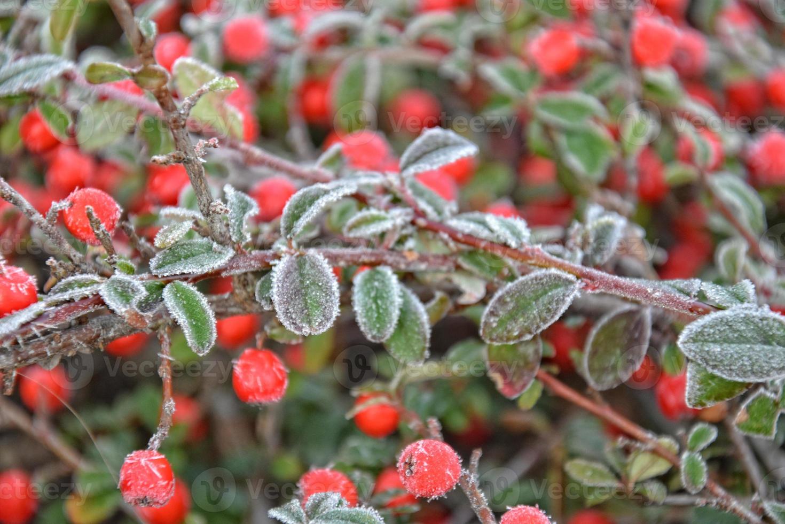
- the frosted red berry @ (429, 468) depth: 4in
